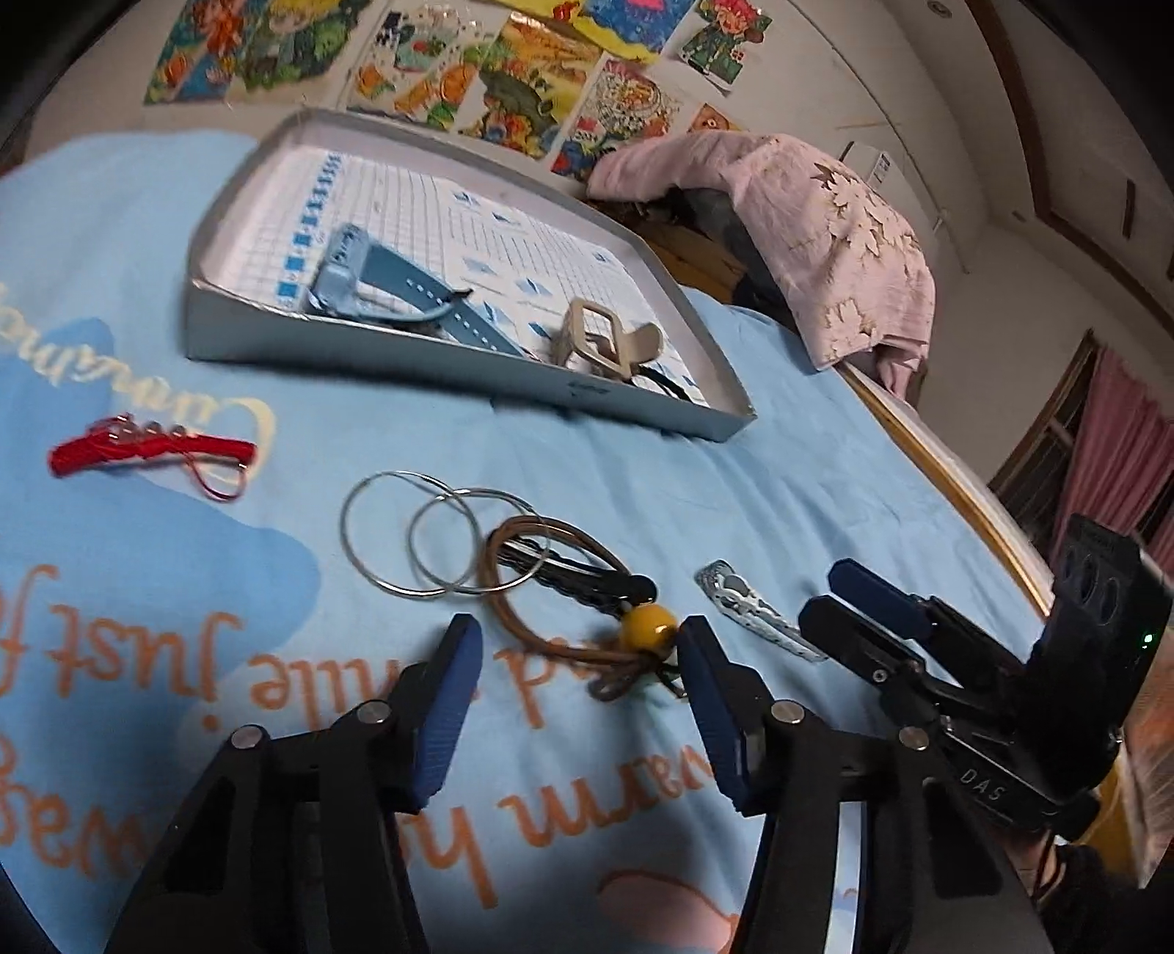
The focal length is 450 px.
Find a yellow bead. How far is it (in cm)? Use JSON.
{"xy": [646, 627], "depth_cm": 12.3}
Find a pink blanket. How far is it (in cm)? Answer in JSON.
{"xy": [845, 260], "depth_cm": 46.7}
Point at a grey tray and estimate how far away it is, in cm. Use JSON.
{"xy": [226, 326], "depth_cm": 11.1}
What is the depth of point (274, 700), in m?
0.075
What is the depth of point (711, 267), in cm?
75.4
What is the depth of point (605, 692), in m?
0.117
